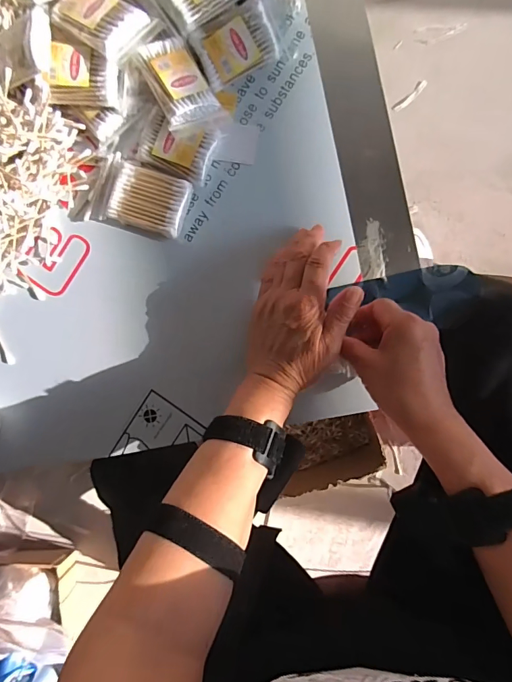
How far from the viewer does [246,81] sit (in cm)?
41.8

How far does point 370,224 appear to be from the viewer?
40.6 centimetres

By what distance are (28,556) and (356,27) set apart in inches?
42.27

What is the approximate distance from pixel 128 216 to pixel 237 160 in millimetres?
123

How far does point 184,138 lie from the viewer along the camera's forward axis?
1.322 ft

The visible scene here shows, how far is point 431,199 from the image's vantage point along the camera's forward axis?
842mm

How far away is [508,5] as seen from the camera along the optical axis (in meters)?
0.809

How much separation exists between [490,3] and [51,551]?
144.2 cm

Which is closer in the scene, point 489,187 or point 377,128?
point 377,128

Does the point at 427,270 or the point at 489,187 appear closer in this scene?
the point at 427,270

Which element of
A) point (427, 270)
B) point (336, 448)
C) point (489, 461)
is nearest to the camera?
point (489, 461)

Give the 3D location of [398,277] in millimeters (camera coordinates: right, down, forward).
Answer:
(140, -62, 403)

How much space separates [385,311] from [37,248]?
35.9 cm

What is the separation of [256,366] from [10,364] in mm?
269

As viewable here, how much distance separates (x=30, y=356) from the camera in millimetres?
438

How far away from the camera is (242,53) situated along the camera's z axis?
399 mm

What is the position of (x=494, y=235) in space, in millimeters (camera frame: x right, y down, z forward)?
(479, -211, 830)

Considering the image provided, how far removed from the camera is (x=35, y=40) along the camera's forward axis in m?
0.365

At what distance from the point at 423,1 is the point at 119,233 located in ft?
2.822

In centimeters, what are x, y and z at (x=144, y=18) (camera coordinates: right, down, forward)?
(-10.4, -30.0, 38.2)

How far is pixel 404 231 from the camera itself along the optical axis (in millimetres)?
402

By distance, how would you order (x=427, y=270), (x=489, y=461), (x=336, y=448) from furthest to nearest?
(x=336, y=448) > (x=427, y=270) > (x=489, y=461)

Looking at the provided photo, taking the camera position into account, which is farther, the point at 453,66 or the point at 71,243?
the point at 453,66
